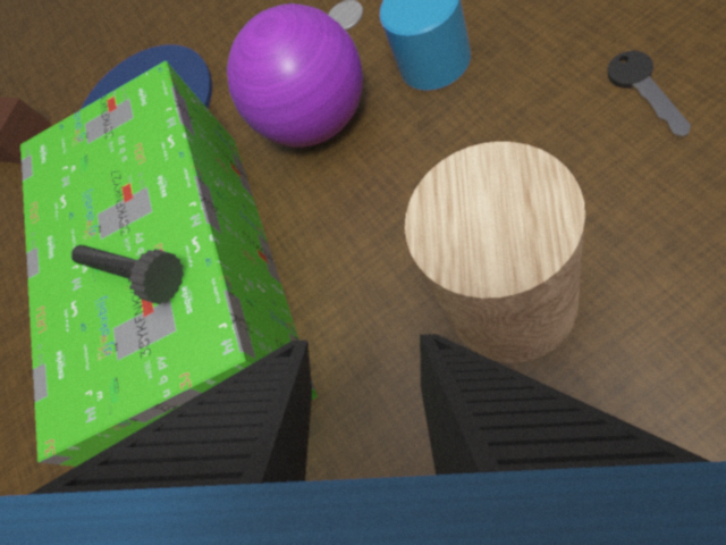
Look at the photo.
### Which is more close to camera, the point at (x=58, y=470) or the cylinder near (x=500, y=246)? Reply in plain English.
The cylinder near (x=500, y=246) is closer to the camera.

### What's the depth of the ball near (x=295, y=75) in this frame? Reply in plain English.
Approximately 245 millimetres.

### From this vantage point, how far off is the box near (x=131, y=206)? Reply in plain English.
Its depth is about 232 millimetres.

